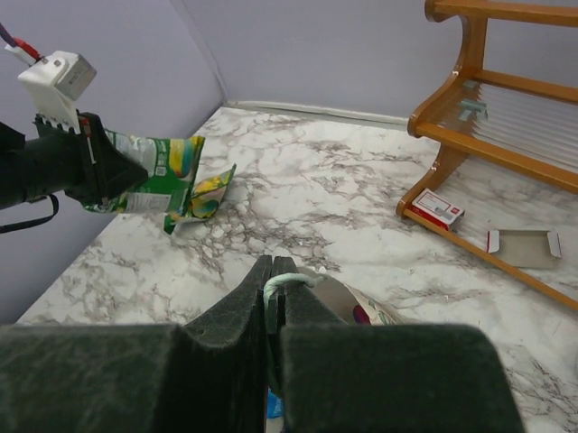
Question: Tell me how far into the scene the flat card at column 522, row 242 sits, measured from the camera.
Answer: 47 cm

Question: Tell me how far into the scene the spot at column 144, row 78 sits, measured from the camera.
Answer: 81 cm

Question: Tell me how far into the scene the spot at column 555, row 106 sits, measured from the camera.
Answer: 42 cm

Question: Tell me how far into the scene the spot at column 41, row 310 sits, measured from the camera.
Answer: 70 cm

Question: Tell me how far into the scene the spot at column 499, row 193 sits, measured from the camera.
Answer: 54 cm

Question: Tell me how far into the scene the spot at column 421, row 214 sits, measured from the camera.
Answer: 54 cm

